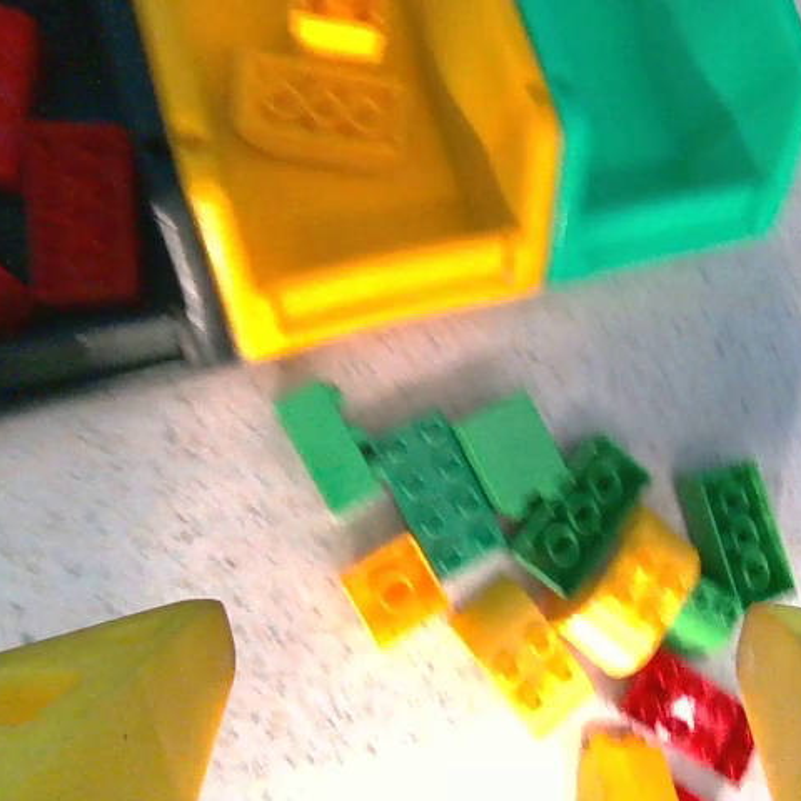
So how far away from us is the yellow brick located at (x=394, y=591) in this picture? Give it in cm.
Approximately 24.4 cm.
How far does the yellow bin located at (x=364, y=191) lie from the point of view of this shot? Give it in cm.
That's 27.9 cm.
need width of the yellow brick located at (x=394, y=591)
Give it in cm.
It measures about 3.1 cm.
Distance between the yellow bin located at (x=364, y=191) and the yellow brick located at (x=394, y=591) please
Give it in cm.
The distance is about 16.7 cm.
